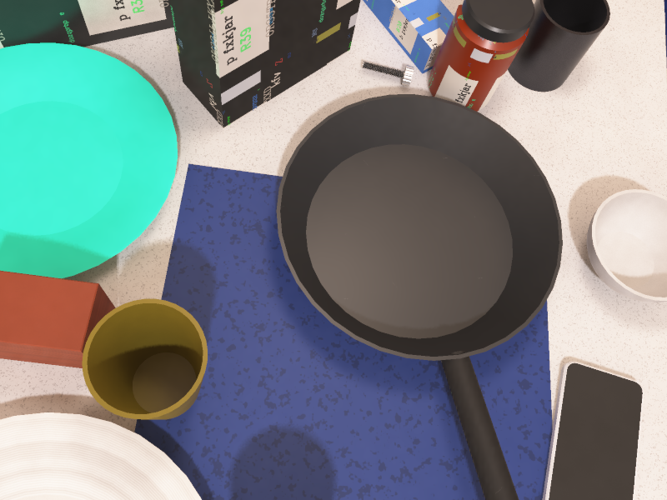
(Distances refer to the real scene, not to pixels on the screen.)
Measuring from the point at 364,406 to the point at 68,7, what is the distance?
42.2cm

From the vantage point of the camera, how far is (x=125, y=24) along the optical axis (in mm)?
591

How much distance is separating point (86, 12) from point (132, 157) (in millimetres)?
136

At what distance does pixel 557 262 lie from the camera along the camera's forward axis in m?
0.521

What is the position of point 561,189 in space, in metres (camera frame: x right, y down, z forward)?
(0.217, -0.057, 0.602)

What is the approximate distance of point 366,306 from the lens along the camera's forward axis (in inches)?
20.89

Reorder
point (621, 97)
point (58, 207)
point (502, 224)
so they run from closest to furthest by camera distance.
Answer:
point (58, 207)
point (502, 224)
point (621, 97)

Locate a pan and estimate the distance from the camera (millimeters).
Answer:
(423, 241), 559 millimeters

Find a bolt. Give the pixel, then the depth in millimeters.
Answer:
[396, 72], 615 millimeters

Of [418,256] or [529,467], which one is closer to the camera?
[529,467]

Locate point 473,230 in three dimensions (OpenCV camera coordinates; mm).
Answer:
(125, -18, 569)

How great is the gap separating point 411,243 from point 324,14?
212mm

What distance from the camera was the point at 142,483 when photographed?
1.480ft

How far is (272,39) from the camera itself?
1.709 feet

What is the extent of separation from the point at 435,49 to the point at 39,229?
39.0 centimetres

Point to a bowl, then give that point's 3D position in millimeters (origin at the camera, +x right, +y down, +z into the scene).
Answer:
(631, 244), at (275, -5, 584)

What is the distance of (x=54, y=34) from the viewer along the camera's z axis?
1.870 ft

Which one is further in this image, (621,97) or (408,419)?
(621,97)

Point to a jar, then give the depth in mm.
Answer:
(479,50), 532 mm

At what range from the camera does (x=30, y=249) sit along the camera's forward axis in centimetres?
51.0

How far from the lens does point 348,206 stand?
56.3 centimetres
